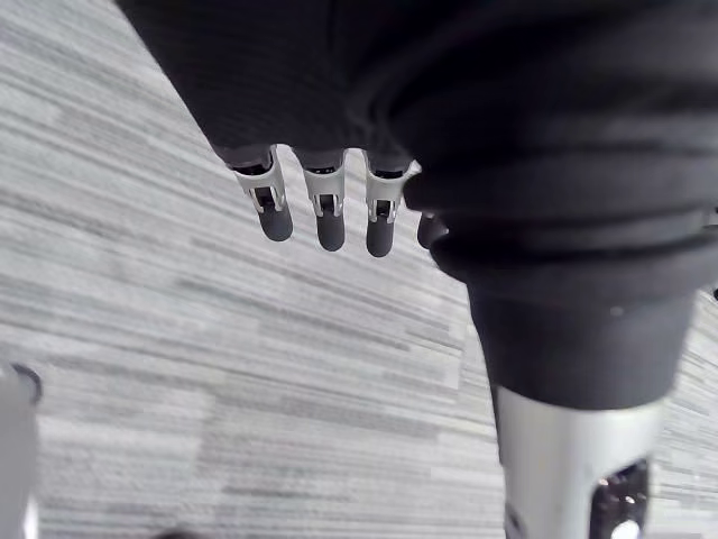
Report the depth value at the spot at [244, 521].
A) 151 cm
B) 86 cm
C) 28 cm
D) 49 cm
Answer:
D)
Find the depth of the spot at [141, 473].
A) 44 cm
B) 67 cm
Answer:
A)
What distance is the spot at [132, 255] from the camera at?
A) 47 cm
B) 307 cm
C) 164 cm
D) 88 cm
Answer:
A)
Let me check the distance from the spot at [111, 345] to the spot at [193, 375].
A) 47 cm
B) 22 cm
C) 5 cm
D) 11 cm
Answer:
D)
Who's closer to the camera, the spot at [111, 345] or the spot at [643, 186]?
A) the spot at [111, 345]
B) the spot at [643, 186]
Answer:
B)
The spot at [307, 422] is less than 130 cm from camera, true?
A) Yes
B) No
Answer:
A)
